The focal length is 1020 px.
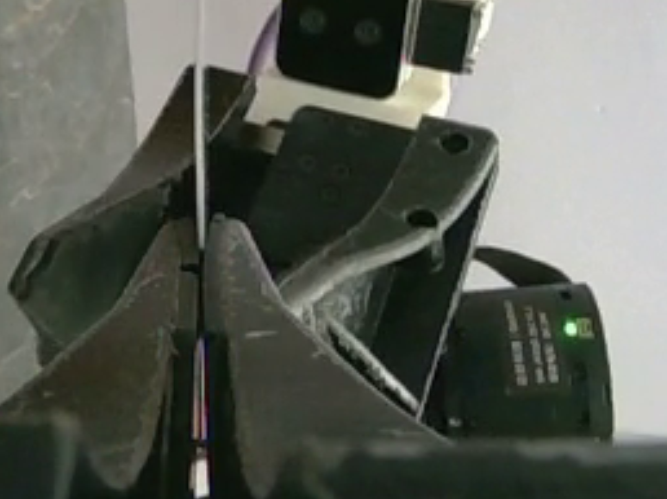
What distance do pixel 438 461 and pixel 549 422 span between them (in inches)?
11.80

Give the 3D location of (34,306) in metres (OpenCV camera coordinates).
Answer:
(-0.058, 0.011, 0.193)

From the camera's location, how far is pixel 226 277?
119 mm

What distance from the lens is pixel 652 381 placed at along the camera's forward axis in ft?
2.760

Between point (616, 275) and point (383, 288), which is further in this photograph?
point (616, 275)

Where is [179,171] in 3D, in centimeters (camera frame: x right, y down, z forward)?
(-3.8, -1.9, 24.9)

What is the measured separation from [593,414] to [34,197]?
35.8 centimetres

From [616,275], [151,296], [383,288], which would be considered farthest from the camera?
[616,275]

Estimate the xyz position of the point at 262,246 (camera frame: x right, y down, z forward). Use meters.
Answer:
(-0.020, -0.001, 0.274)

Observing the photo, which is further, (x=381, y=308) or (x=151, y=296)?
(x=381, y=308)

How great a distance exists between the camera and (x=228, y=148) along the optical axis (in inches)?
11.06

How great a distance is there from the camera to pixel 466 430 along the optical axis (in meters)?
0.328

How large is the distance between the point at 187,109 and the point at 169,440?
0.211 meters

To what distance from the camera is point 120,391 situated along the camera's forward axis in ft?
0.284

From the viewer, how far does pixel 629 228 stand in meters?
0.828

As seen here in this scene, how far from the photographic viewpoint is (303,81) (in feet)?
1.041

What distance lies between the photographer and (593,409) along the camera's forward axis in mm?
328

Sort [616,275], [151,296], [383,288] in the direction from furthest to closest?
[616,275]
[383,288]
[151,296]

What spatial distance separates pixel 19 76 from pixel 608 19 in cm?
47.1

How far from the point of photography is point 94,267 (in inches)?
8.24

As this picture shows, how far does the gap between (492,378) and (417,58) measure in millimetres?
102

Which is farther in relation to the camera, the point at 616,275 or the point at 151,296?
the point at 616,275

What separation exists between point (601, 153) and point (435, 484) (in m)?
0.815
